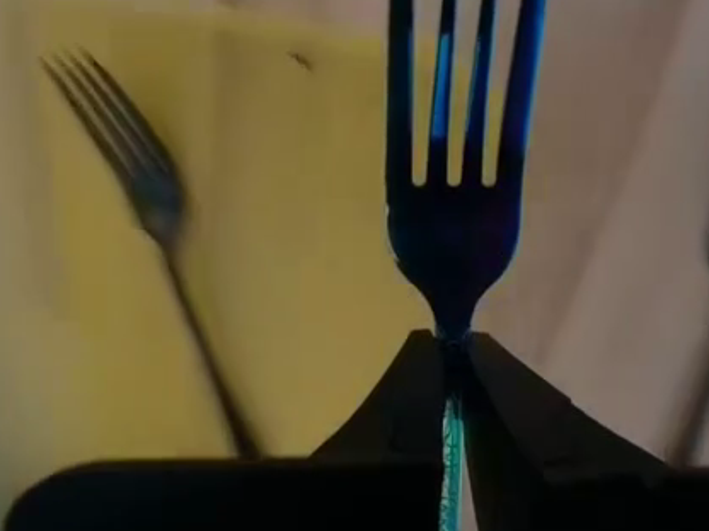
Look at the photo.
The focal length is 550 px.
camera depth of the blue fork near x=454, y=239 (meters) = 0.10
the point at x=443, y=385 observed depth (meters) = 0.08
camera-to-point at x=505, y=38 distance (meters) = 0.16
